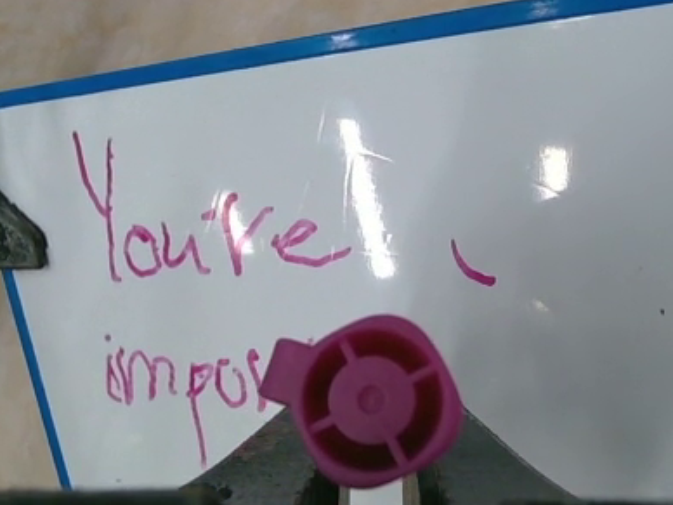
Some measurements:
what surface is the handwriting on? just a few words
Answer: a whiteboard with blue edges
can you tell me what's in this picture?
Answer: a gripper is holding a pink marker, seen end-on, over a blue-edged whiteboard with pink handwriting on it.
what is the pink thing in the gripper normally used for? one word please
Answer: writing
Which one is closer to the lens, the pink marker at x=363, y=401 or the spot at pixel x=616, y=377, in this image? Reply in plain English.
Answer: Comparing how far the pink marker at x=363, y=401 and the spot at pixel x=616, y=377 are from the camera, the nearer is the pink marker at x=363, y=401.
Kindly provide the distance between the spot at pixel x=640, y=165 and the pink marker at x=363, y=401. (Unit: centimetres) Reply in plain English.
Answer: The direct distance between the spot at pixel x=640, y=165 and the pink marker at x=363, y=401 works out to 10.8 cm.
